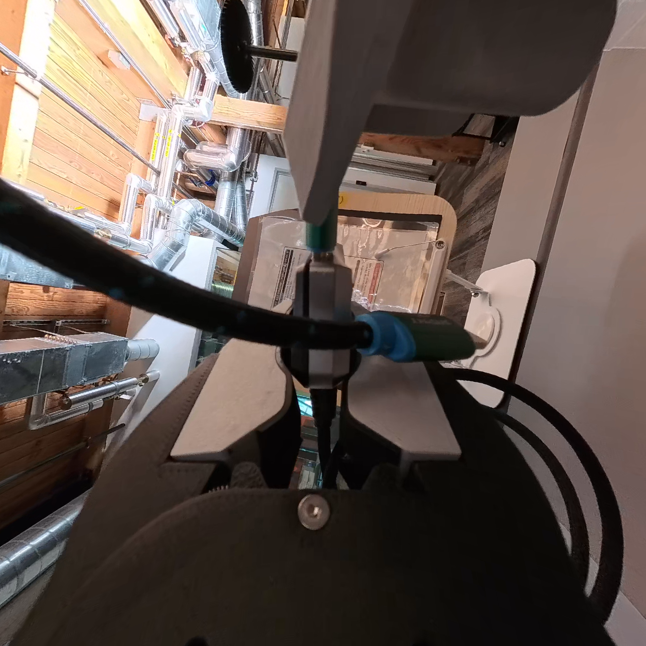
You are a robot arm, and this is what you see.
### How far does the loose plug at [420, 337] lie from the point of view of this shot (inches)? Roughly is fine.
Roughly 3 inches.

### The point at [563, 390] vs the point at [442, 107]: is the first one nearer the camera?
No.

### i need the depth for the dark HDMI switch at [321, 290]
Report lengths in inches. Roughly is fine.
Roughly 3 inches.

